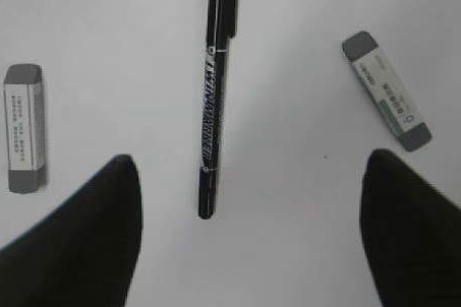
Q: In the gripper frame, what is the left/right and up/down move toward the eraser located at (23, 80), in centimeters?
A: 11.3 to the left, then 2.8 down
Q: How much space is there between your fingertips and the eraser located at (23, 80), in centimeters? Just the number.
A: 17.6
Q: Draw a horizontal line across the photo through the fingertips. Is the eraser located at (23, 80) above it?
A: yes
